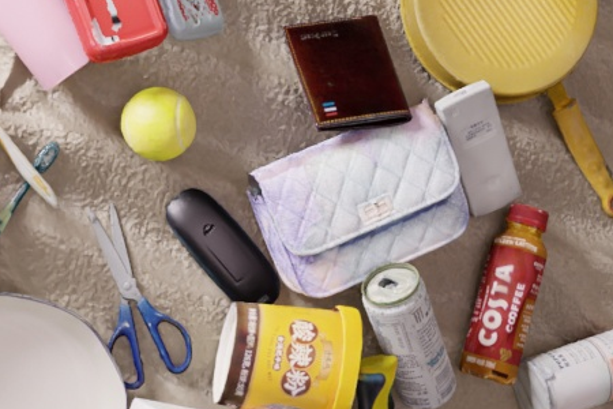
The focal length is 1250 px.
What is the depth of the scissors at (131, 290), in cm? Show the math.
Edge pixels: (94, 213), (171, 373)
Actual size across the line of sight: about 16.1 cm
Size in the image = sqrt((171 - 94)^2 + (373 - 213)^2) = 178 px
Depth = focal length * actual size / size in the image = 1250 * 16.1 / 178 = 113.1 cm
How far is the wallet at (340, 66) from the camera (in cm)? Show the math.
Edge pixels: (329, 20), (367, 127)
Actual size across the line of sight: about 10.5 cm
Size in the image = sqrt((367 - 329)^2 + (127 - 20)^2) = 114 px
Depth = focal length * actual size / size in the image = 1250 * 10.5 / 114 = 115.1 cm
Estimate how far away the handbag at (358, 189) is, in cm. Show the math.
Edge pixels: (263, 241), (458, 164)
Actual size across the line of sight: about 19.6 cm
Size in the image = sqrt((458 - 263)^2 + (241 - 164)^2) = 210 px
Depth = focal length * actual size / size in the image = 1250 * 19.6 / 210 = 116.7 cm
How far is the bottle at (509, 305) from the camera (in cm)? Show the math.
Edge pixels: (530, 205), (485, 378)
Actual size across the line of sight: about 17.7 cm
Size in the image = sqrt((530 - 485)^2 + (378 - 205)^2) = 179 px
Depth = focal length * actual size / size in the image = 1250 * 17.7 / 179 = 123.6 cm
